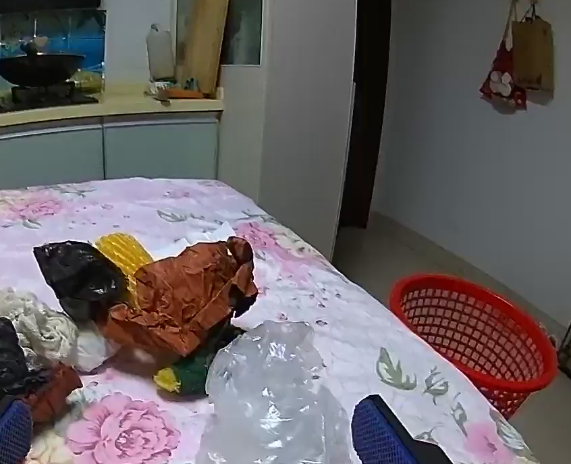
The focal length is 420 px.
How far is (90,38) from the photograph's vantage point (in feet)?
4.759

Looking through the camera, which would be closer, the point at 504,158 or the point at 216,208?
the point at 216,208

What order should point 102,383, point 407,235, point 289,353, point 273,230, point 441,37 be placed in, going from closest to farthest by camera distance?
point 289,353
point 102,383
point 273,230
point 441,37
point 407,235

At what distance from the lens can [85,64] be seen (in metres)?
1.473

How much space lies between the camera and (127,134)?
117.2 centimetres

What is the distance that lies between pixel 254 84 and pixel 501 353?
0.941 metres

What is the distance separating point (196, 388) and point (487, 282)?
2.126m

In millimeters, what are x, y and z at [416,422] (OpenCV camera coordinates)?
(89, 116, 239)

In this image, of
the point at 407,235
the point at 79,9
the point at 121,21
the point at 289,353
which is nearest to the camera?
the point at 289,353

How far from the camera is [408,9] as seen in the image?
2167mm

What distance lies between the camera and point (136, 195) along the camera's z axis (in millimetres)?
570

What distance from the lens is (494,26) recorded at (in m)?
1.747

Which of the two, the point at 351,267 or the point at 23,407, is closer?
the point at 23,407

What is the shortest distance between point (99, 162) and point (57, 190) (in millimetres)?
653

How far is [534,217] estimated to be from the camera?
1.779 m

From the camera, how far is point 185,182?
2.215 feet

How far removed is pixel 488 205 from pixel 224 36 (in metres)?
1.532

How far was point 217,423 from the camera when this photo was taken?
0.160 m

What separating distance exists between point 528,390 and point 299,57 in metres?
1.011

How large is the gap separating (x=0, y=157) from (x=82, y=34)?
757mm

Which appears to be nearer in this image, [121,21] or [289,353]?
[289,353]

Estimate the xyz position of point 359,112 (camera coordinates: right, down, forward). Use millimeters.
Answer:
(462, -712, 2406)

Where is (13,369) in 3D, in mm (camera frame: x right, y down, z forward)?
(-146, 73, 182)
